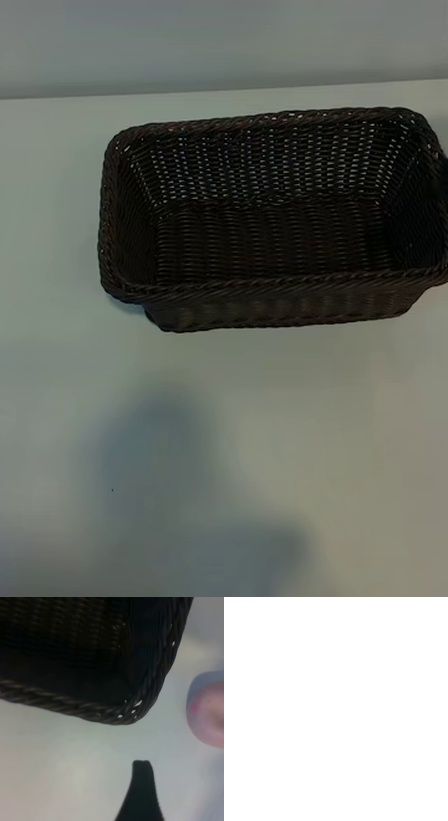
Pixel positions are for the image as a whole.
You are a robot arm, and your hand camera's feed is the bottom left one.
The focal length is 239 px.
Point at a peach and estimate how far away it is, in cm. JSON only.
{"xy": [221, 713], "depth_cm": 19.1}
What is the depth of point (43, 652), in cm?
21.3
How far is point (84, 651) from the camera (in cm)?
21.4
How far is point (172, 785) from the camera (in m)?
0.217
